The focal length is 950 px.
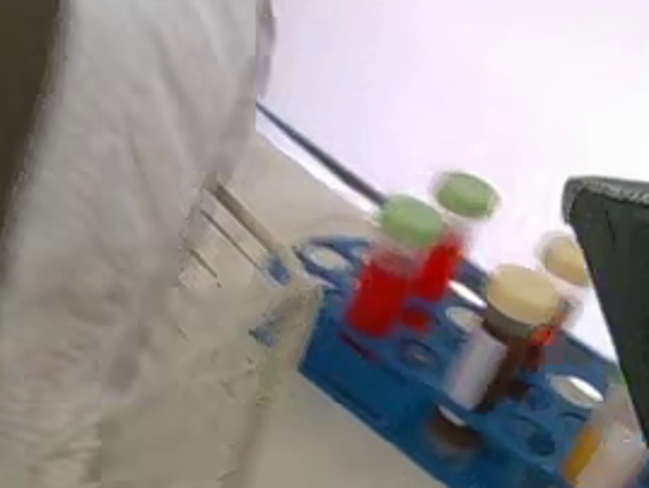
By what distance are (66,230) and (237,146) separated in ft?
0.137

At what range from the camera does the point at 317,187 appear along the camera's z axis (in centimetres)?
78.0

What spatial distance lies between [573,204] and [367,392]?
17.55 inches

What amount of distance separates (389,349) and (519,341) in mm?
71

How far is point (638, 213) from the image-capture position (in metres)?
0.094

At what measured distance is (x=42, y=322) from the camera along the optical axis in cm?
19.8

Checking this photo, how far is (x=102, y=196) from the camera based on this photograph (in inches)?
7.39

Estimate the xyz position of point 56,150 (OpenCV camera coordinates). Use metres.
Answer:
(-0.051, -0.018, 0.175)

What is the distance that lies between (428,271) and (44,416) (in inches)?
13.57

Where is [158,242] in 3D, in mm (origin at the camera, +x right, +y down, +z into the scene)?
(-36, 0, 200)

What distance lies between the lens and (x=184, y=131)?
0.191 m

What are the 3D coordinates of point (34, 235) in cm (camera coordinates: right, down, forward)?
(-5.8, -0.2, 18.2)

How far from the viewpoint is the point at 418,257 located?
20.94 inches

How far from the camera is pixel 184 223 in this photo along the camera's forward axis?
204 mm

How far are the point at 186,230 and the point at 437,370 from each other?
342 mm

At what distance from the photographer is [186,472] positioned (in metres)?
0.468

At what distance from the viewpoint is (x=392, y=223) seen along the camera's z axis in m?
0.528
